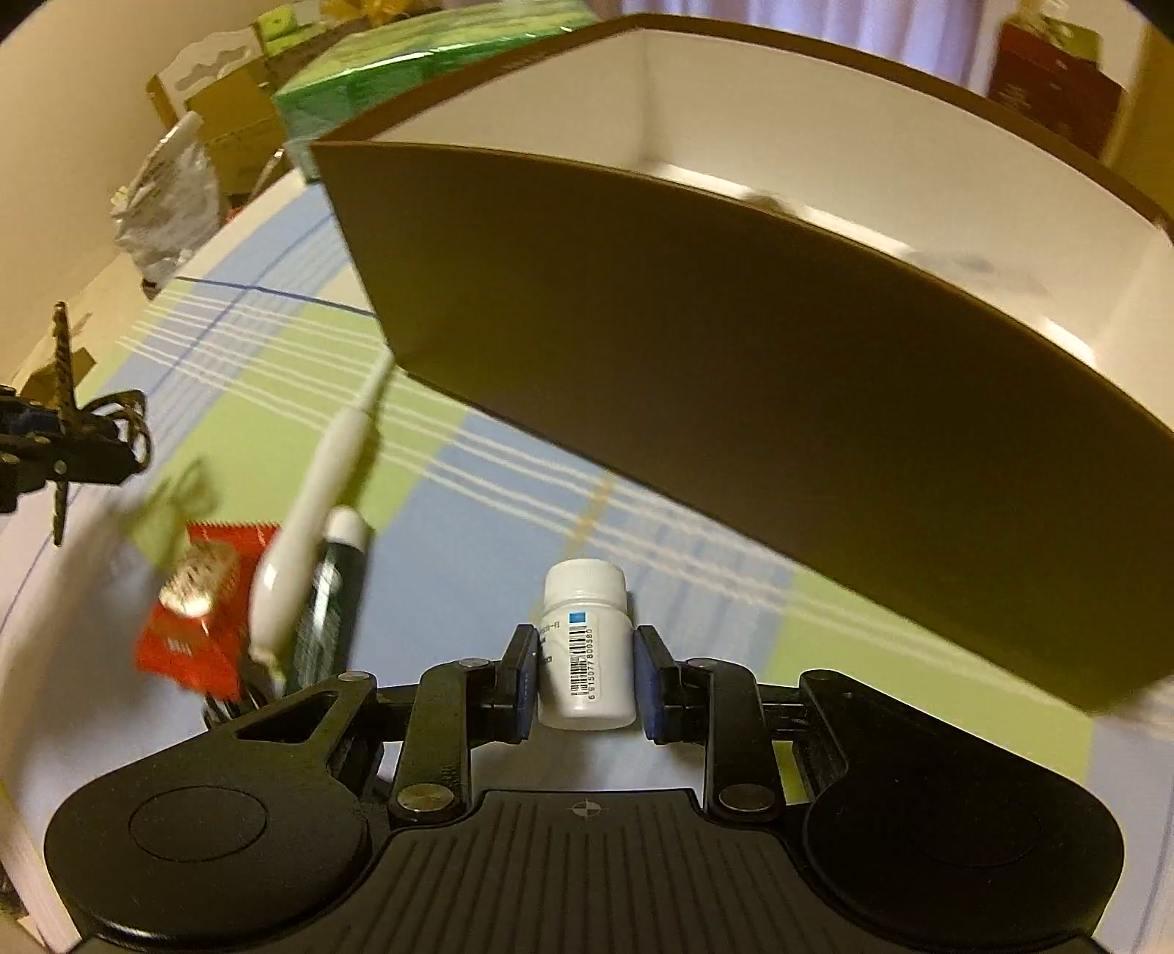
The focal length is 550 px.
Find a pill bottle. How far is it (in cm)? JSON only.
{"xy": [587, 646], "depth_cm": 12.7}
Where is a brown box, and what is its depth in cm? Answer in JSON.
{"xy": [734, 410], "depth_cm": 13.9}
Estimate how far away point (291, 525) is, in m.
0.174
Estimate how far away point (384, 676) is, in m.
0.168
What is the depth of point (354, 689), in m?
0.084
